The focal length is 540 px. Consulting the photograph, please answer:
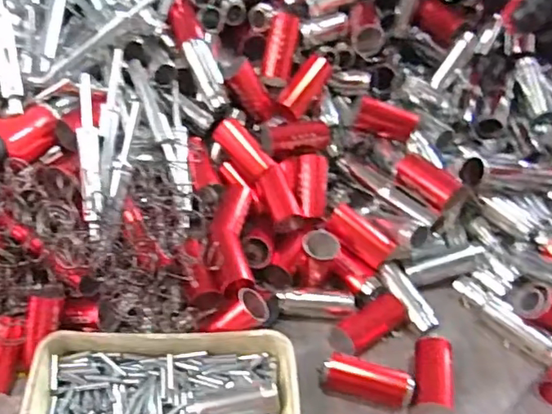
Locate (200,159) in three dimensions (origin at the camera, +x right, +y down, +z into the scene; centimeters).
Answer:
(-7.6, -4.3, 52.8)

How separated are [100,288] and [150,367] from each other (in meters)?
0.087

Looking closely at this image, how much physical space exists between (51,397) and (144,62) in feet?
1.098

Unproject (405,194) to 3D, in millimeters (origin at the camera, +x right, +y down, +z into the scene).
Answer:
(116, -7, 528)

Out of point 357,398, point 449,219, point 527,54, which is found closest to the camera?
point 357,398

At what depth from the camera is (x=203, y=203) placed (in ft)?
1.685

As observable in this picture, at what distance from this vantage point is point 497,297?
495 mm

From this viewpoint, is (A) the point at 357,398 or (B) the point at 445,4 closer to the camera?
(A) the point at 357,398

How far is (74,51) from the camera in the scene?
51.0cm

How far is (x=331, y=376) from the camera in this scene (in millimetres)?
431

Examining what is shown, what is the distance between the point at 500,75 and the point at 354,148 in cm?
19.9

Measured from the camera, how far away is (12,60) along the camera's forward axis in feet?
1.647

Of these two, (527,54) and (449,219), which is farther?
(527,54)

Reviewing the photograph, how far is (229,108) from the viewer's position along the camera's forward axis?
56.6 centimetres

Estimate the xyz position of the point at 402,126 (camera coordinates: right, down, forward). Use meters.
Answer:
(0.119, -0.074, 0.566)

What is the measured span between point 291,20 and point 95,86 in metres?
0.198

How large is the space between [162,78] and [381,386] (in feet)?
1.144

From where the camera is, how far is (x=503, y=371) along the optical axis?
46.8 centimetres

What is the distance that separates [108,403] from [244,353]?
0.116m

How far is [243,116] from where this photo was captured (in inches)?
22.49

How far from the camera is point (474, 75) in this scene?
65.8cm

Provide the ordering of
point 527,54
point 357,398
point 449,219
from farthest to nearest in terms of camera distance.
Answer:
point 527,54
point 449,219
point 357,398

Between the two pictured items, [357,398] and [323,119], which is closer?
[357,398]
